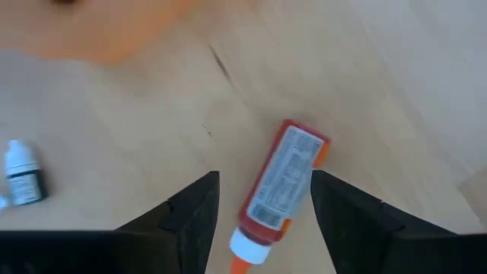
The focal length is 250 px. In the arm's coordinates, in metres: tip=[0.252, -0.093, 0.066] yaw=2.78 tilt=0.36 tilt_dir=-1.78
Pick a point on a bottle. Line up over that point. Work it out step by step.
Bottle: pixel (300, 147)
Where the gripper would land: (266, 171)
Gap right in the picture ≈ 0.019 m
Gap up in the picture ≈ 0.015 m
Picture right, in the arm's axes = (cos(yaw), sin(yaw)) = (cos(2.78), sin(2.78)) = (-0.935, 0.354)
Picture up, in the arm's axes = (-sin(yaw), cos(yaw)) = (-0.354, -0.935)
Move = gap right × picture right + gap up × picture up = 0.019 × (-0.935, 0.354) + 0.015 × (-0.354, -0.935) = (-0.023, -0.007) m
Target = tip + move = (0.252, -0.093) + (-0.023, -0.007) = (0.229, -0.100) m
Distance to move = √((-0.023)² + (-0.007)²) = 0.024 m
Already lined up (within 0.02 m)? 0.024 ≥ 0.02, so no
